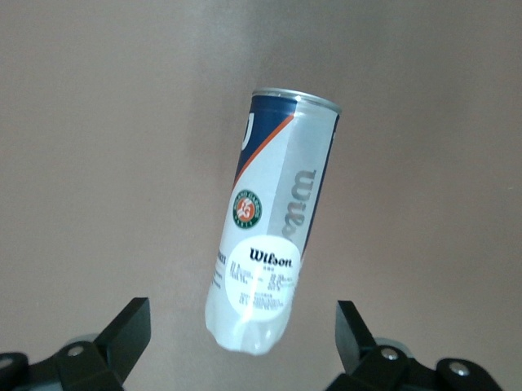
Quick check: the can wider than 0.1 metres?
No.
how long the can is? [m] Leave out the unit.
0.210
